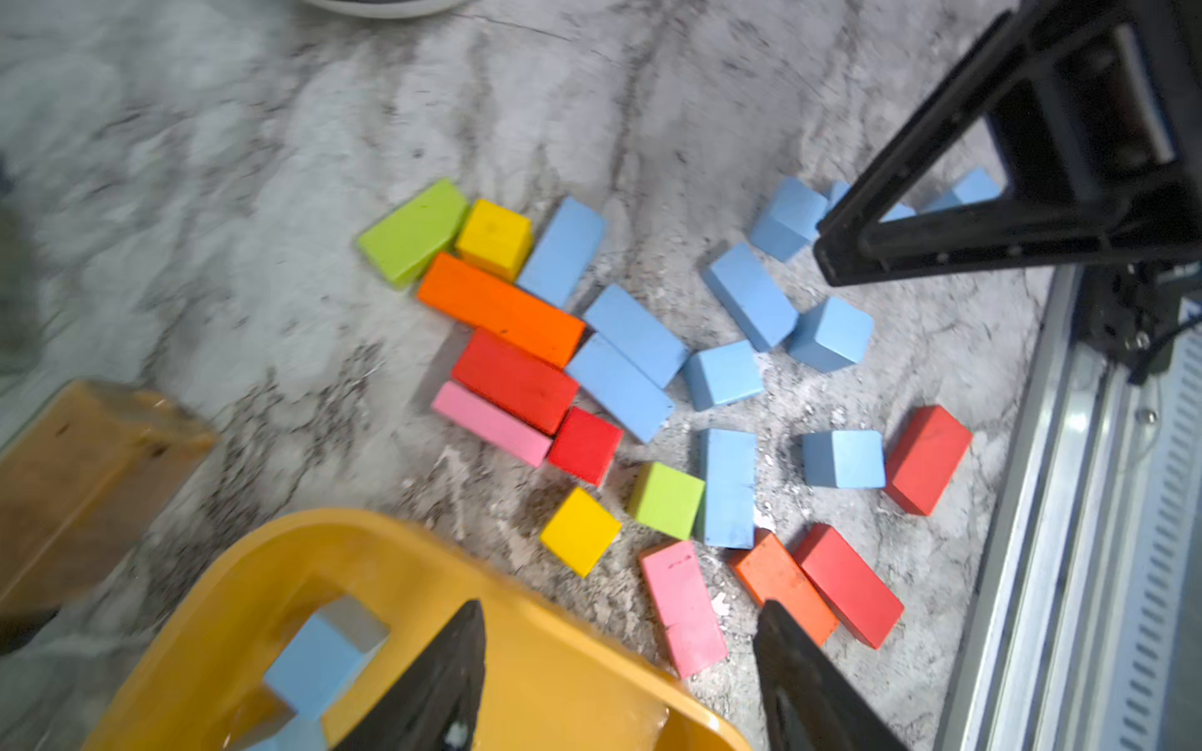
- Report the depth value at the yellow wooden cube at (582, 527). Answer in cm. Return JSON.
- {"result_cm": 20.2}
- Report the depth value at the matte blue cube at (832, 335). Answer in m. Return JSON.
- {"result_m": 0.239}
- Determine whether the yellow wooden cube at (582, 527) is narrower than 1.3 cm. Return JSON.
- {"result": false}
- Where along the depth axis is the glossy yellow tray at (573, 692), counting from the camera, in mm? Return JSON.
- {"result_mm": 213}
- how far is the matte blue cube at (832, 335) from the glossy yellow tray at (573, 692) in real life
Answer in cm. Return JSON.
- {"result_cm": 22.7}
